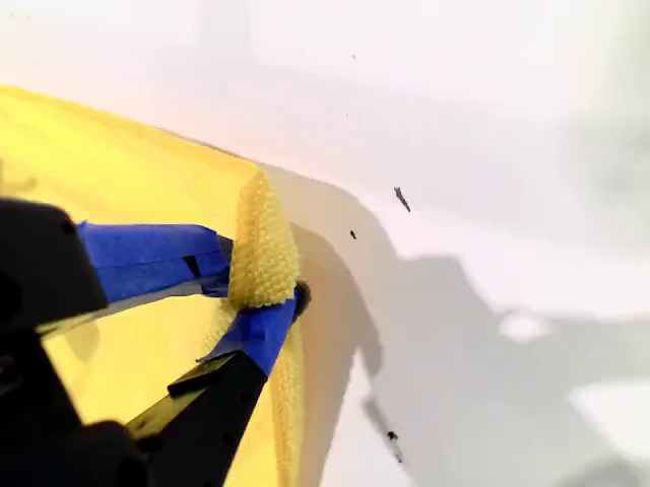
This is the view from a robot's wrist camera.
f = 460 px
Input: farther from camera: point 398,125 than point 569,55?
(A) No
(B) Yes
Output: (B)
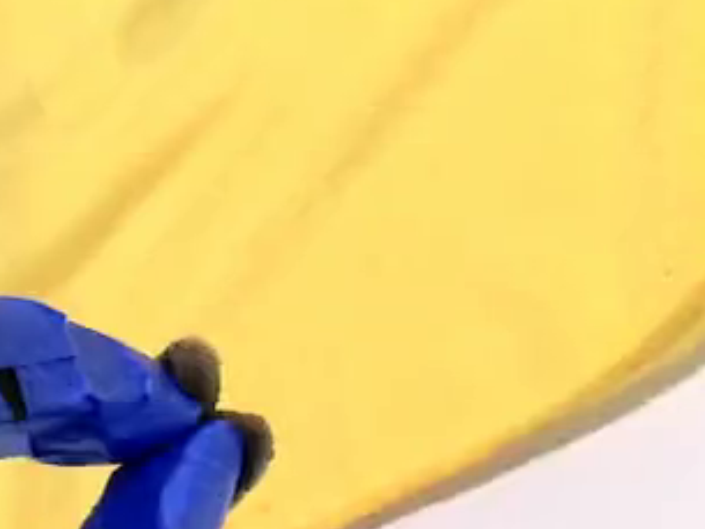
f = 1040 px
Input: farther from camera: point 639,319 than point 324,389?
(A) No
(B) Yes
Output: (A)
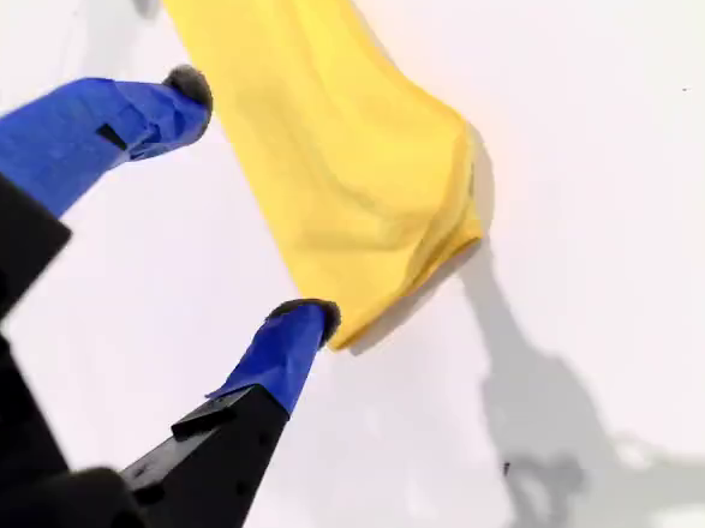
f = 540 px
Input: farther from camera: point 456,420 than point 671,157?
(A) No
(B) Yes
Output: (B)
